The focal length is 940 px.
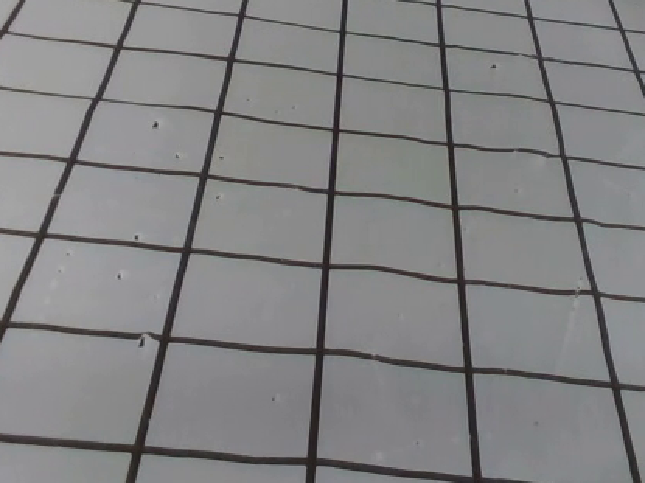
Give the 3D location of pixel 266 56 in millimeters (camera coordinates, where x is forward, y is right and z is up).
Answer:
(508, -30, 100)

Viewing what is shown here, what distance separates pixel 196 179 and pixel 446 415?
0.520ft

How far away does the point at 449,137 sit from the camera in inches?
19.01

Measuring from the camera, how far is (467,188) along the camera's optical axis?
1.488ft

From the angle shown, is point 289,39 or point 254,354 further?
point 289,39

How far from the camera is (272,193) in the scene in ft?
1.413

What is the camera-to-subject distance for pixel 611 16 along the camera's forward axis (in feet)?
1.972

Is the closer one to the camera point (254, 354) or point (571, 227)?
point (254, 354)

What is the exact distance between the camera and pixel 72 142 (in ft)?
1.432

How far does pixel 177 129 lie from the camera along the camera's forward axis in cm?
45.3

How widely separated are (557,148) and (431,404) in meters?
0.189

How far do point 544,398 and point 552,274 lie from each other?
0.234ft

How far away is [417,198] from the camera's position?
444mm

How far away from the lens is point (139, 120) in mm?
453

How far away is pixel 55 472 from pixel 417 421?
0.127m

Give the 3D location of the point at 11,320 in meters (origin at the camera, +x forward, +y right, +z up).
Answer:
(0.360, -0.115, -0.029)

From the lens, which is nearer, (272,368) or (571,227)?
(272,368)

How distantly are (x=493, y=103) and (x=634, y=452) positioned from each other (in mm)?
221

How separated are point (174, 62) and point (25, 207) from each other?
0.416 feet

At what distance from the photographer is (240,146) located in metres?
0.451

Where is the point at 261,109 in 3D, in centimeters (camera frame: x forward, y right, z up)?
(47.4, -3.0, 6.6)
